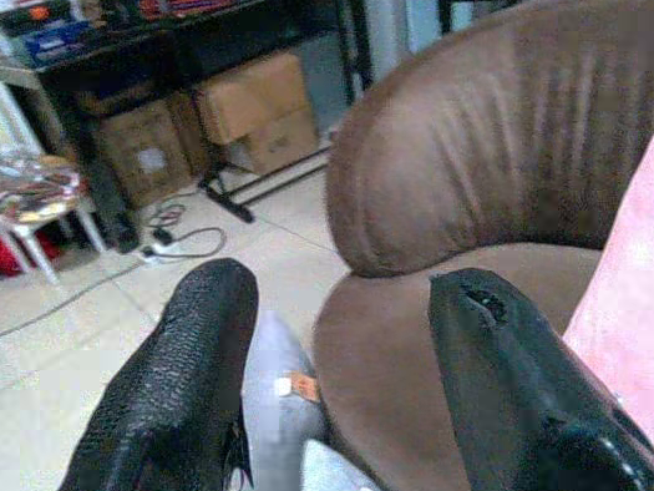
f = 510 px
I want to know how far the small white stool at <19, 221> is from the camera.
=> 159.5 cm.
Tell me how far it is between the small white stool at <19, 221> and the surface at <197, 281>.
=> 180.3 cm.
In this picture, how far from the camera is the surface at <265, 418>?
=> 65.4 cm.
Pick the farther one: the surface at <424, 469> or the surface at <611, 290>.
=> The surface at <424, 469>.
How far back from the lens is the surface at <398, 85>?
=> 80.0 cm.
How far back from the lens is the surface at <378, 353>?
=> 68.6 cm.
How far from the camera would you say the surface at <343, 145> is?
=> 79.3 cm.
How far back from the lens is the surface at <197, 281>?
=> 8.2 cm.
